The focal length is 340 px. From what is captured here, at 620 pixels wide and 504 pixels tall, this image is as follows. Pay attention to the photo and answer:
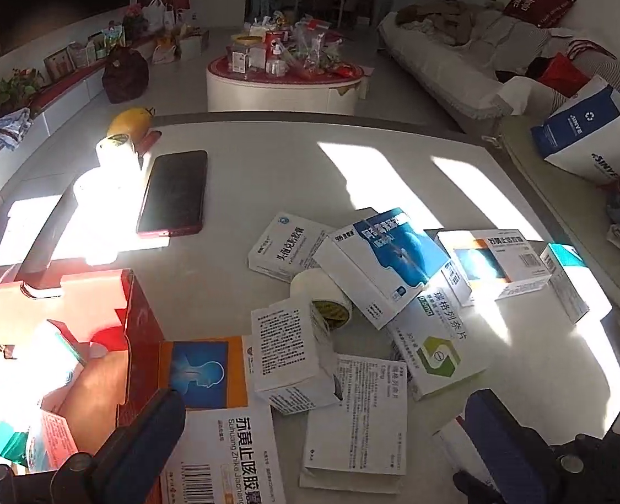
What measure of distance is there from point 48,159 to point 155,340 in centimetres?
197.3

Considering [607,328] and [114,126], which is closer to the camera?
[607,328]

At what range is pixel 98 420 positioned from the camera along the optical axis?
0.199 metres

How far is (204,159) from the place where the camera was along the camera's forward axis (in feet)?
1.414

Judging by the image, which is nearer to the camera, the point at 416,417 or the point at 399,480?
the point at 399,480

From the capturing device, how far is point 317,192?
1.353 ft

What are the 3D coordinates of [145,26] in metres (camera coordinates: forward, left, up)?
(2.556, 1.657, 2.324)

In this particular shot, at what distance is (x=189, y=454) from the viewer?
173 mm

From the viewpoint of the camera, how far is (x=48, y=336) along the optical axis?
0.638 feet

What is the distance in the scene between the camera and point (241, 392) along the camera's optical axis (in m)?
0.207

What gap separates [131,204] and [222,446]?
310 mm

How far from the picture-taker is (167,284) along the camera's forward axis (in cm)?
29.8

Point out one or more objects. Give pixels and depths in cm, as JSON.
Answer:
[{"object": "white round table", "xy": [276, 176], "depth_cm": 43.0}, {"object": "black phone", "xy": [174, 193], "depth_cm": 37.9}, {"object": "red cardboard box", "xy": [133, 331], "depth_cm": 17.6}, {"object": "blue bag", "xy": [590, 138], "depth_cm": 68.0}, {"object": "yellow fruit", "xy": [130, 124], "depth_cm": 42.9}]

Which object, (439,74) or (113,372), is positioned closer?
(113,372)

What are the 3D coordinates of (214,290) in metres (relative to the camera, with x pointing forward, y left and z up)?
(0.297, 0.086, -0.033)

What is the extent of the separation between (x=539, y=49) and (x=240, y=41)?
1916 millimetres

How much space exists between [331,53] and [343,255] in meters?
1.590

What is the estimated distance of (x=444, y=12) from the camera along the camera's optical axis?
249.7cm
